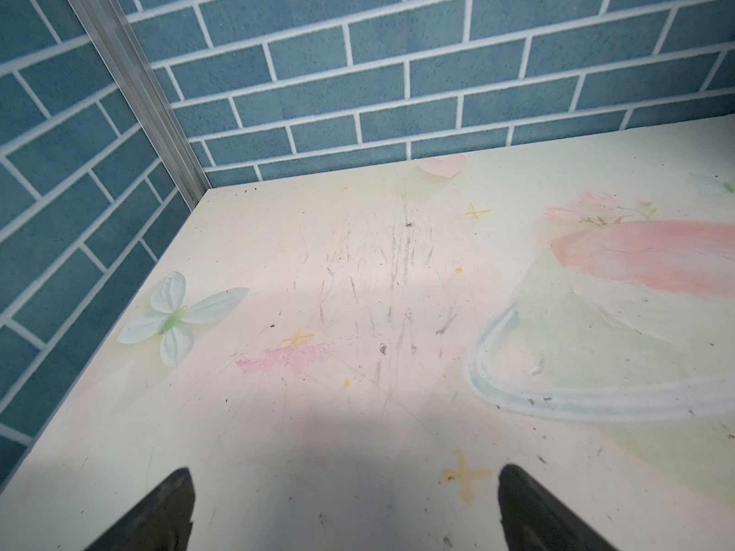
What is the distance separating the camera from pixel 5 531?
15.3cm

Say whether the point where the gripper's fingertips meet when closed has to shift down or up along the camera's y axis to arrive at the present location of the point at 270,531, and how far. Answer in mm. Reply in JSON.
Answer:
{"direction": "down", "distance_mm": 65}

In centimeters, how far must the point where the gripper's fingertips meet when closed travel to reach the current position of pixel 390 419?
9.3

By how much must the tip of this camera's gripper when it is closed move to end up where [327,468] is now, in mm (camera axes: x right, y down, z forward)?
(-16, 44, 72)

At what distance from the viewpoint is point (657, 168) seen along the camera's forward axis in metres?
0.329

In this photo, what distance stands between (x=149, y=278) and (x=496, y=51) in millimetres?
419

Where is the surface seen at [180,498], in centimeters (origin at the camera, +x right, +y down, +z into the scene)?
(-5.1, 5.7, 7.8)

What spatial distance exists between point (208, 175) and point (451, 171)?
34.9cm

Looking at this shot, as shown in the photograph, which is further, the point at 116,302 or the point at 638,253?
the point at 116,302

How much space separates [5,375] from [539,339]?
0.421 m

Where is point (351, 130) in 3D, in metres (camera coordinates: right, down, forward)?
(-0.023, -0.173, 0.411)

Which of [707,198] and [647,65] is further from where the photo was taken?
[647,65]

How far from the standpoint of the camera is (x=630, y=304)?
0.218 metres

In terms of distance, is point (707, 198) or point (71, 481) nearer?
point (71, 481)

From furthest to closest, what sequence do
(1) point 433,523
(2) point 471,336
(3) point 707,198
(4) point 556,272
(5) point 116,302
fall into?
(5) point 116,302 → (3) point 707,198 → (4) point 556,272 → (2) point 471,336 → (1) point 433,523

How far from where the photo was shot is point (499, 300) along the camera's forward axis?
0.765 feet

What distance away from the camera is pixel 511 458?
0.527ft

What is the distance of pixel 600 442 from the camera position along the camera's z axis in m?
0.162

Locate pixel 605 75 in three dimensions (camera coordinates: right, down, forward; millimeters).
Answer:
(249, -195, 358)

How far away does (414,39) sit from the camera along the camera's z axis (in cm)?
34.5

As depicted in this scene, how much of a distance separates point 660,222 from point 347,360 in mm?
275

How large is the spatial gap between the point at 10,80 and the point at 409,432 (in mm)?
433

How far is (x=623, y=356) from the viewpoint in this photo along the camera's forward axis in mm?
194

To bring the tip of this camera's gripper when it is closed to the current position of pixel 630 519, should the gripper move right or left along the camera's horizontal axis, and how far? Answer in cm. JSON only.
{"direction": "right", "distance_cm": 12.3}

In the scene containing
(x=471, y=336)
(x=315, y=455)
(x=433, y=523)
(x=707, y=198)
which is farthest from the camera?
(x=707, y=198)

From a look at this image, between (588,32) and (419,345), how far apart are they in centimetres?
34.6

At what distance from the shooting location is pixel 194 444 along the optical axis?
180mm
